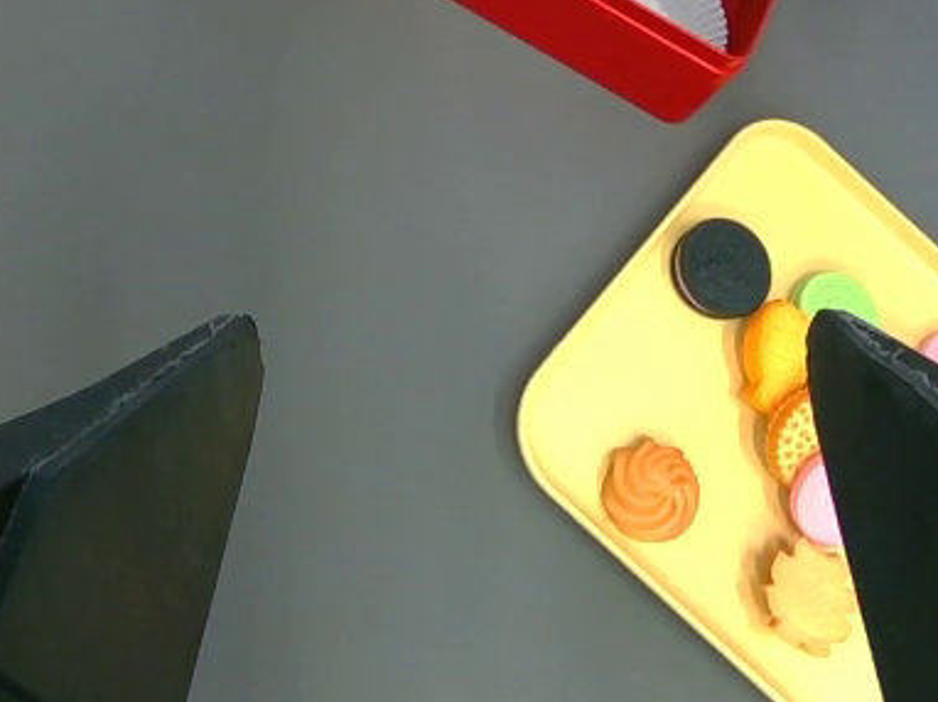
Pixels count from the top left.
Is the claim 'the orange swirl is not on the right side of the photo' correct?
no
A crop window starts centred on the image; to move it farther from the tray @ column 647, row 369, should it slide left or right?
left
